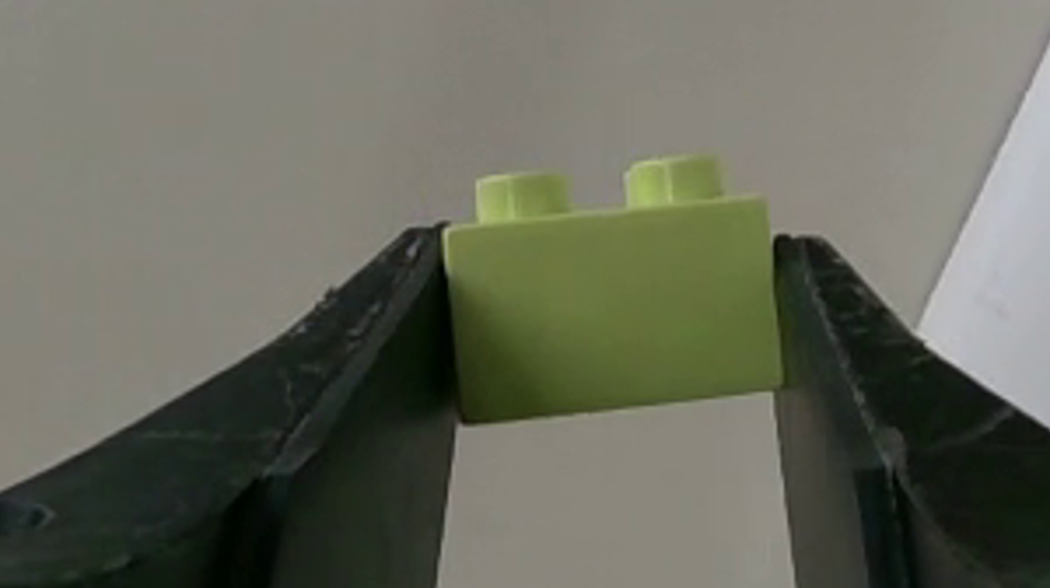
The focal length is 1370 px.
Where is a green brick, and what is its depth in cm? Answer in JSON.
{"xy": [638, 302], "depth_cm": 13.5}
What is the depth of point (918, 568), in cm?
6.3
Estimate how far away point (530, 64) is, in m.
0.631
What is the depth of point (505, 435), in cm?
69.7
